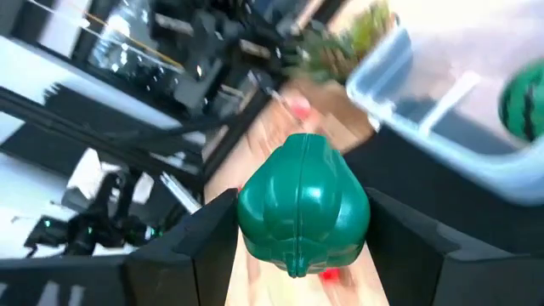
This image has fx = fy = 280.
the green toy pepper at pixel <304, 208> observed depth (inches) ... 3.2
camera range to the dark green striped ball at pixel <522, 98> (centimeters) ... 17.7
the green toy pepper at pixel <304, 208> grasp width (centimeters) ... 4.4
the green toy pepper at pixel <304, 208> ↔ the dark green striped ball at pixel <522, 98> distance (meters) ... 0.186
